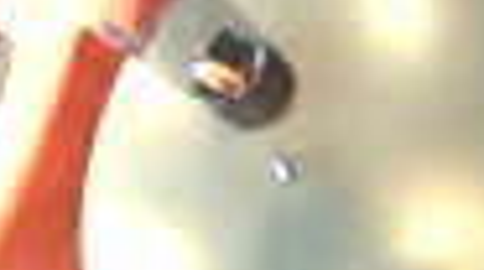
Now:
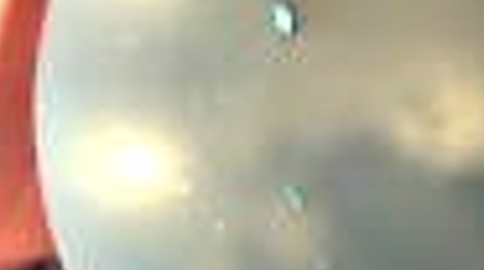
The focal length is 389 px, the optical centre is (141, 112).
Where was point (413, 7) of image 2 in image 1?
[372, 166]
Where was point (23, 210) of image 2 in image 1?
out of view
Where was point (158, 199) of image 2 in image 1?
out of view
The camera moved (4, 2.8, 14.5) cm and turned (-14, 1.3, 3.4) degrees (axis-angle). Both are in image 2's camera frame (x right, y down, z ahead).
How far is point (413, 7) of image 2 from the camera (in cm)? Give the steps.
Same point in image 1: (372, 166)
Lens distortion: too large to triangulate
Estimated depth ≈ 25.7 cm
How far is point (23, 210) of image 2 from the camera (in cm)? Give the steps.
Same point in image 1: out of view, so can't triangulate
Estimated depth ≈ 115.1 cm
